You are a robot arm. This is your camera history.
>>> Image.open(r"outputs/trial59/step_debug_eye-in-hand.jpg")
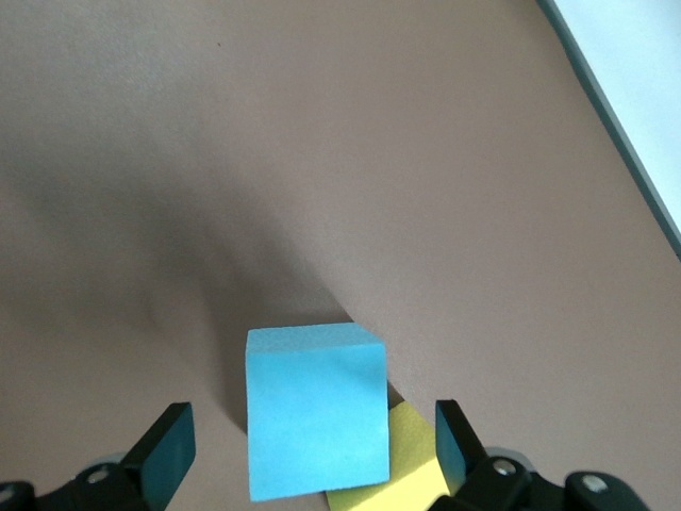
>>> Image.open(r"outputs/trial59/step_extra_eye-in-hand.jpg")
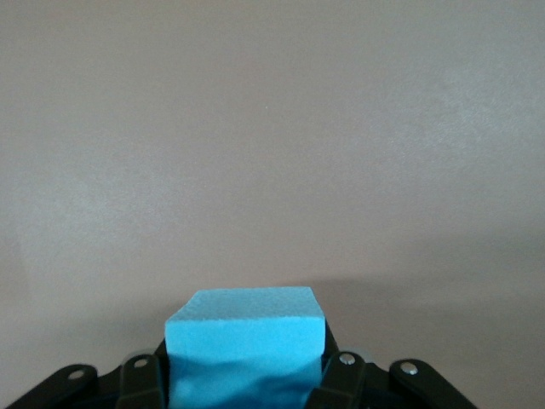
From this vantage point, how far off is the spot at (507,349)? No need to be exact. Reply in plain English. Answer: The camera depth at the spot at (507,349) is 23 centimetres.
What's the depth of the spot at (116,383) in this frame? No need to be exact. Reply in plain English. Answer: The spot at (116,383) is at a depth of 11 centimetres.
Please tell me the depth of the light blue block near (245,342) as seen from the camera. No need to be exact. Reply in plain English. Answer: Measured from the camera, the light blue block near (245,342) is 11 centimetres away.
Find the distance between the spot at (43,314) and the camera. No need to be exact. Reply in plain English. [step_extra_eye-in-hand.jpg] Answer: Measured from the camera, the spot at (43,314) is 27 centimetres away.
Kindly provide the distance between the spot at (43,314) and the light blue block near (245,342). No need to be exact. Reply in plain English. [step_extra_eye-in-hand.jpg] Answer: The actual distance between the spot at (43,314) and the light blue block near (245,342) is close to 24 centimetres.
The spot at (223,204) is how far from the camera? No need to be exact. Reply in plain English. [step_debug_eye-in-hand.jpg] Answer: Measured from the camera, the spot at (223,204) is 22 centimetres away.
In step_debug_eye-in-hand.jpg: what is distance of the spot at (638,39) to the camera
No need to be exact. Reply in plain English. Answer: The range from the camera to the spot at (638,39) is 27 centimetres.
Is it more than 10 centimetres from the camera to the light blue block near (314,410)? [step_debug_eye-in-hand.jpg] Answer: Yes
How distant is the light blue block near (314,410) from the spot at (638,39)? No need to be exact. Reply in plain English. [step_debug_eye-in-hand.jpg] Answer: The distance separating the spot at (638,39) and the light blue block near (314,410) is roughly 31 centimetres.
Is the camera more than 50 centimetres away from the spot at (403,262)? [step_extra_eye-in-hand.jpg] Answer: No
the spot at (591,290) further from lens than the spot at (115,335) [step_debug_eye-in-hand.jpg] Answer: Yes
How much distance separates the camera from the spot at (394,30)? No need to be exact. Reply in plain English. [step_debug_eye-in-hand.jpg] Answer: The depth of the spot at (394,30) is 24 centimetres.
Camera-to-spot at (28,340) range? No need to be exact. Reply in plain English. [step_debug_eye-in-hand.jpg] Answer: The range from the camera to the spot at (28,340) is 20 centimetres.
